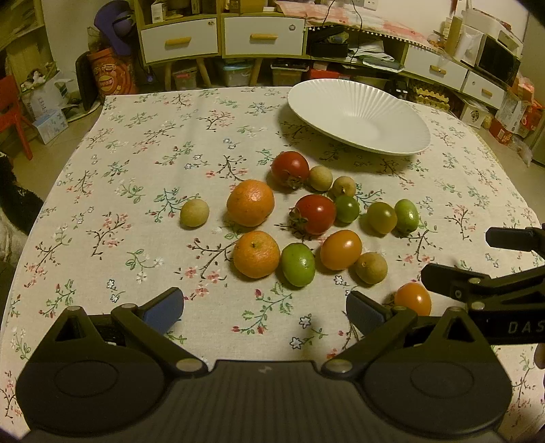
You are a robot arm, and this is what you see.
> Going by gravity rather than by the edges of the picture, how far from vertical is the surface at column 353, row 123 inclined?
~89°
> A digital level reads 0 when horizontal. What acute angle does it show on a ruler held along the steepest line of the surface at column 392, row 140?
~23°
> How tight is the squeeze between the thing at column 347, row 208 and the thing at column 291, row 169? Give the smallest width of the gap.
~0.037 meters
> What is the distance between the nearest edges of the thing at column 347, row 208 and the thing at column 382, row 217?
~0.008 meters
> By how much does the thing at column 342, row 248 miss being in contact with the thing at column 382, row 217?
~0.035 meters
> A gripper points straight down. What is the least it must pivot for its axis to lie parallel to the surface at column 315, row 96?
~60°
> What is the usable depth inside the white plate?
~0.037 meters
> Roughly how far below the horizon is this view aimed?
~53°
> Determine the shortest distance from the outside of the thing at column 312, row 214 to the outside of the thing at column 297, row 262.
~0.023 meters
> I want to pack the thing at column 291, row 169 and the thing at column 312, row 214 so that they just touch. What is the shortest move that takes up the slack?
~0.030 meters
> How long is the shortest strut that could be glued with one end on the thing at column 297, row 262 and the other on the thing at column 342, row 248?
~0.010 meters
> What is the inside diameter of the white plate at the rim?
~0.199 meters
